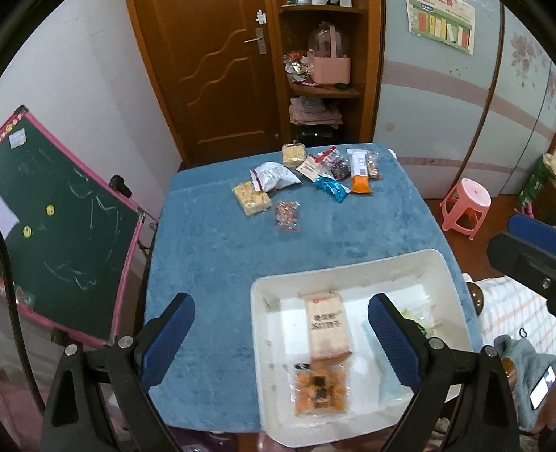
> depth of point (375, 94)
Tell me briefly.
76.0 centimetres.
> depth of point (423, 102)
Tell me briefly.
76.8 centimetres.
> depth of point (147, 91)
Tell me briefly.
111.1 centimetres.
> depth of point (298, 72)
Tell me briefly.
103.3 centimetres.
